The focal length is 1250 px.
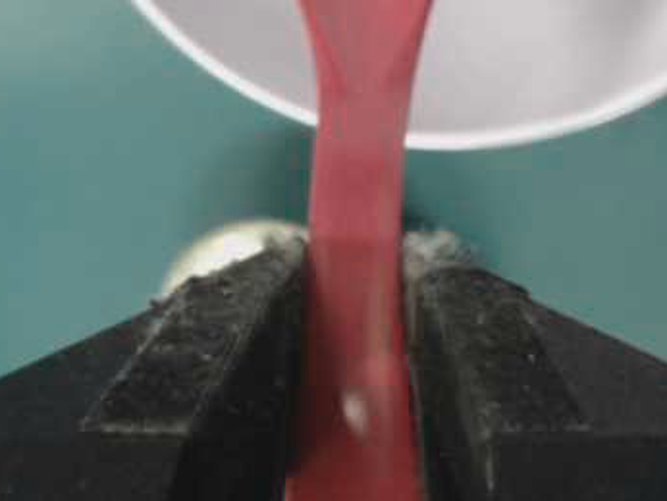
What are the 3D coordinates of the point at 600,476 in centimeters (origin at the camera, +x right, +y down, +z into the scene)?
(1.9, 1.6, 8.8)

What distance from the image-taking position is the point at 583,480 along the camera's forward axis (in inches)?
3.43

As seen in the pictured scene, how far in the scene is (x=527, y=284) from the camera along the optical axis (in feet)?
0.964

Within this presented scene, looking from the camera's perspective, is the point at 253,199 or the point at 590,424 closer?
the point at 590,424

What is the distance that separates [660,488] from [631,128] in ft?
0.654

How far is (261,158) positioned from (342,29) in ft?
0.466

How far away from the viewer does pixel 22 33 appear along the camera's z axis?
329 mm

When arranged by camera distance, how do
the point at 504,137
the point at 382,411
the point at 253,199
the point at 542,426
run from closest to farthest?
1. the point at 542,426
2. the point at 382,411
3. the point at 504,137
4. the point at 253,199

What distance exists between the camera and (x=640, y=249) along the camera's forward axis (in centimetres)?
28.1

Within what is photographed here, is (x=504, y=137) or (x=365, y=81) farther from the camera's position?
(x=504, y=137)

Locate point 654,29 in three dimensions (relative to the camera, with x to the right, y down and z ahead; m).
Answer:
(0.056, -0.038, 0.215)

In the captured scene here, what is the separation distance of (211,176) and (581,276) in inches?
3.78

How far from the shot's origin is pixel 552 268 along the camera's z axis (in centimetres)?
29.1

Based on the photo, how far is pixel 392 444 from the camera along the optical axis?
158mm

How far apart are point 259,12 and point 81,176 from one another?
10.4 cm

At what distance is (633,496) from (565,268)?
8.15 inches

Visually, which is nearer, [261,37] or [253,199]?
[261,37]

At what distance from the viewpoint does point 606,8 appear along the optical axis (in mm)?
230

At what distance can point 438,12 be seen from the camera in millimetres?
251

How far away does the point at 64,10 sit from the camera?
0.322 metres

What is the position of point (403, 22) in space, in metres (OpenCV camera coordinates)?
(0.010, -0.031, 0.170)

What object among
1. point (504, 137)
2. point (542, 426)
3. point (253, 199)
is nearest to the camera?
point (542, 426)

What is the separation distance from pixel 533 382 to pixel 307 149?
0.673ft
